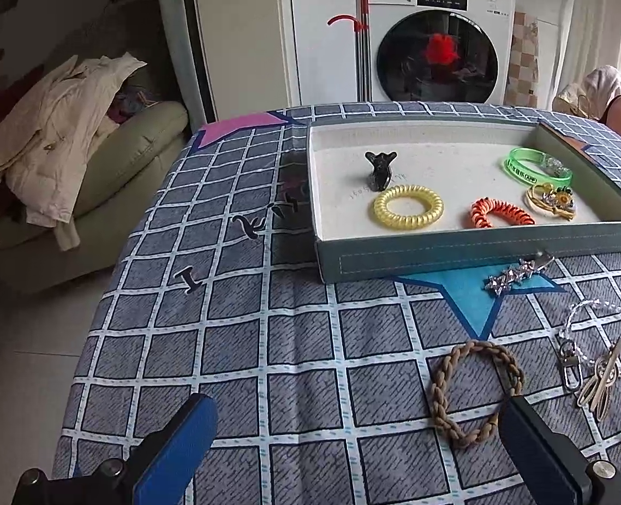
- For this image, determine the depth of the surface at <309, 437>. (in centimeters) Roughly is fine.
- Estimated at 14 centimeters.
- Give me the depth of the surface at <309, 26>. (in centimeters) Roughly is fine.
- 110 centimeters from the camera.
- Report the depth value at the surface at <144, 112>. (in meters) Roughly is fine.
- Roughly 0.93 meters from the viewpoint.
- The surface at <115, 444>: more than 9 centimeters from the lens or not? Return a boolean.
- True
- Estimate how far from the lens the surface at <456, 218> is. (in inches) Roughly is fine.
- It's roughly 10 inches from the lens.
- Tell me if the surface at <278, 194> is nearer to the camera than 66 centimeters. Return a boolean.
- True
